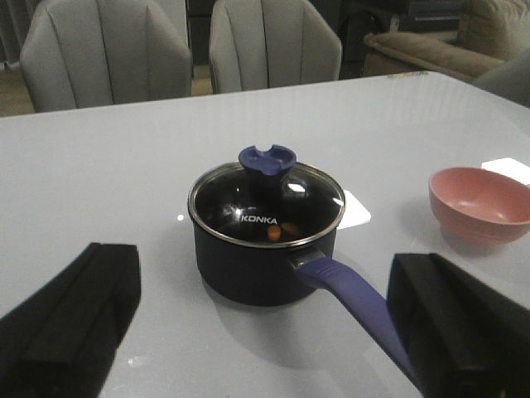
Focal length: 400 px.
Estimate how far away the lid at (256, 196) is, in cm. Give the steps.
Physical size ≈ 16.7 cm
Edge pixels: (189, 196), (344, 196)
Apparent size = 344 - 189 = 155 px
Depth = focal length × physical size / apparent size = 400 × 16.7 / 155 = 43.1 cm
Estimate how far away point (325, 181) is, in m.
0.465
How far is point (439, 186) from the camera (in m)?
0.560
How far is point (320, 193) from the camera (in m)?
0.441
